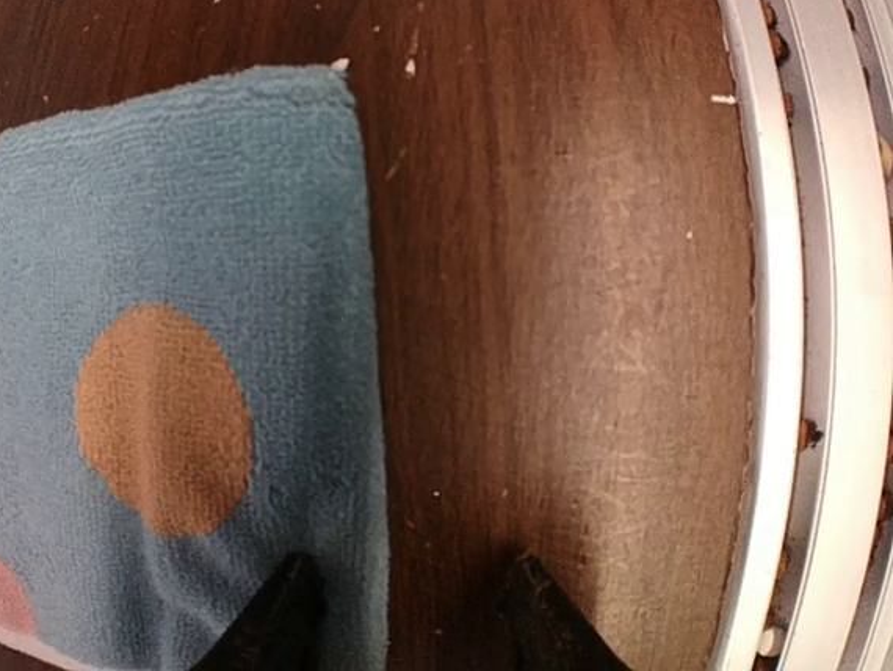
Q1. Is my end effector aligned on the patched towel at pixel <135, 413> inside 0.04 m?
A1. No

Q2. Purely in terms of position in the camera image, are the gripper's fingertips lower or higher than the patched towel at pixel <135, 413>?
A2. Lower

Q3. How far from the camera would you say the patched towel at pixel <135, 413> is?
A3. 0.09 m

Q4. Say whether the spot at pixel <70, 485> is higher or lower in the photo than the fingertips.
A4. Higher

